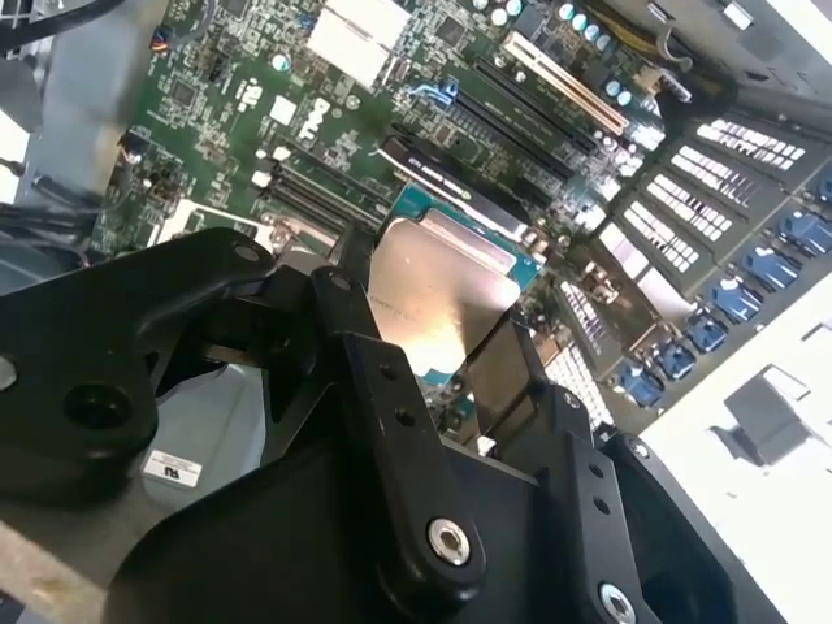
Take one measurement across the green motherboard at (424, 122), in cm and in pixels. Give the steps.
Physical size ~ 27.8 cm
Endpoints: (132, 128), (593, 119)
Apparent size = sqrt((593 - 132)**2 + (128 - 119)**2) = 461 px
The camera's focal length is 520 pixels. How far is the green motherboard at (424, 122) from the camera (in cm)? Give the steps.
Depth = focal length * physical size / apparent size = 520 * 27.8 / 461 = 31.4 cm
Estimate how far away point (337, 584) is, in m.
0.060
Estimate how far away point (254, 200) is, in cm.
33.3
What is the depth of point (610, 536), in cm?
7.7
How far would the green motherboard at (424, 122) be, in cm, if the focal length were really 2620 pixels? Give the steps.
Depth = focal length * physical size / apparent size = 2620 * 27.8 / 461 = 158.0 cm
